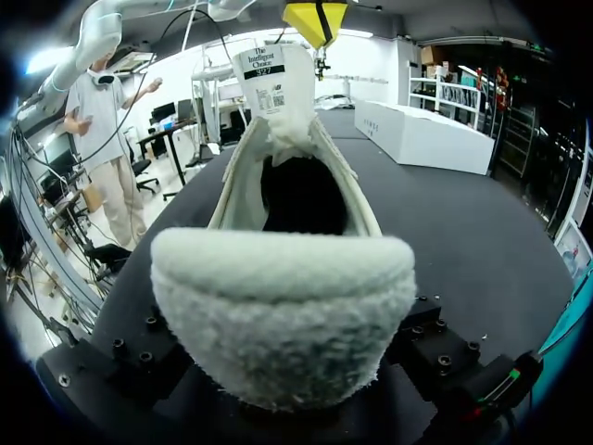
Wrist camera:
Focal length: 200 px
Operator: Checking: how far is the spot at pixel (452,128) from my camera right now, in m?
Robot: 0.270 meters
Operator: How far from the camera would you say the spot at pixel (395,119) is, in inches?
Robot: 12.5 inches
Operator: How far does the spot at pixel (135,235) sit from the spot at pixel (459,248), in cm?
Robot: 166.2 centimeters
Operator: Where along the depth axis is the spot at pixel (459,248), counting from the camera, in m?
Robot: 0.156 meters
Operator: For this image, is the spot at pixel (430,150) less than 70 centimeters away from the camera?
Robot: yes
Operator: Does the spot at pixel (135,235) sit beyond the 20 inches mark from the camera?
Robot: yes
